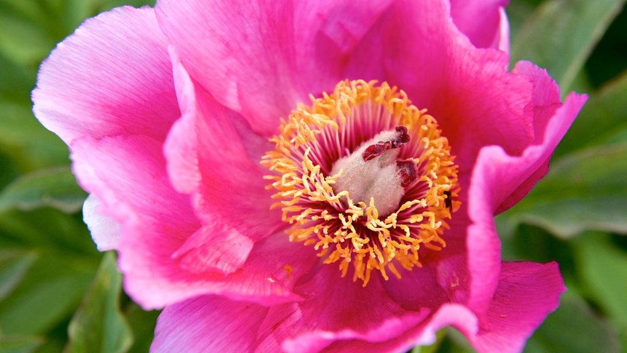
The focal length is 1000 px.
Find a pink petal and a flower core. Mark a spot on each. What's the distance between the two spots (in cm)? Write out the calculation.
Pink petal: at (237, 284), depth ≈ 18.7 cm
Flower core: at (365, 178), depth ≈ 20.8 cm
Difference in the image plane ≈ 3.2 cm
Depth difference = 20.8 − 18.7 = 2.1 cm
Total distance = √(difference in the image plane² + depth difference²) = √(3.2² + 2.1²) = 3.8 cm
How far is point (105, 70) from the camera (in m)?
0.196
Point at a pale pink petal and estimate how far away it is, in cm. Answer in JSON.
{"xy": [218, 161], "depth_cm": 20.7}
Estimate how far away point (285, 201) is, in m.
0.213
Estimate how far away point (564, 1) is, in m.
0.236
